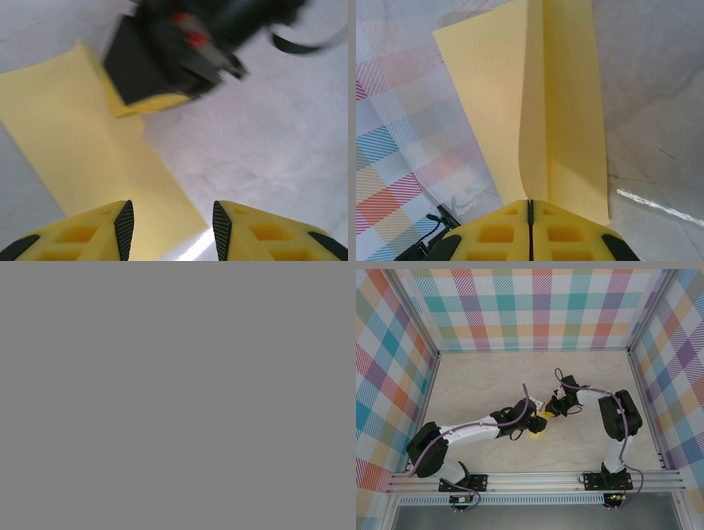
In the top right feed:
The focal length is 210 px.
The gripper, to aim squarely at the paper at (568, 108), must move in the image up.
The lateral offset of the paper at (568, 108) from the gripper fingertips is 1.4 cm right.
